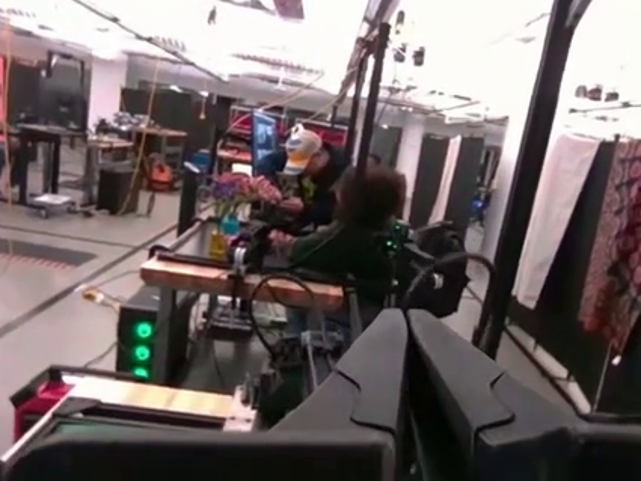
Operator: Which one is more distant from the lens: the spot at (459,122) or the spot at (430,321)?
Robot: The spot at (459,122)
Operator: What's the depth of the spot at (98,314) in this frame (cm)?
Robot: 351 cm
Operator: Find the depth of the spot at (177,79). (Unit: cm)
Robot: 553 cm
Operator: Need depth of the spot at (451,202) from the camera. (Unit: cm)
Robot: 496 cm
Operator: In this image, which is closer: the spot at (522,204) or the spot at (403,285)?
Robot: The spot at (522,204)
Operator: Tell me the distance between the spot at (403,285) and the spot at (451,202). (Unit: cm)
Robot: 309 cm
